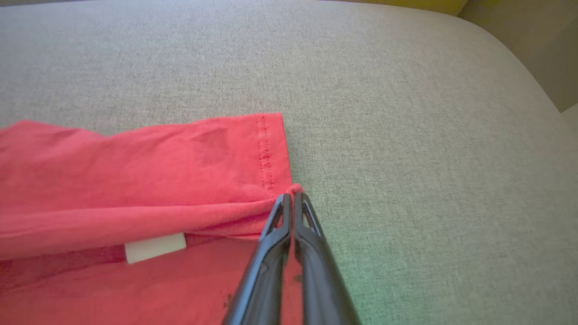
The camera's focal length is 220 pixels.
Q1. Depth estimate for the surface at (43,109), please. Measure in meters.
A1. 0.162

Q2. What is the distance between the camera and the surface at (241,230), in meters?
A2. 0.118

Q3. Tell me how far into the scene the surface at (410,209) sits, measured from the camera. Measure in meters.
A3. 0.145

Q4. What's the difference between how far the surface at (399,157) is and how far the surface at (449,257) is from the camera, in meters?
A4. 0.025

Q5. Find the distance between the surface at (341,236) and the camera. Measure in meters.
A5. 0.135

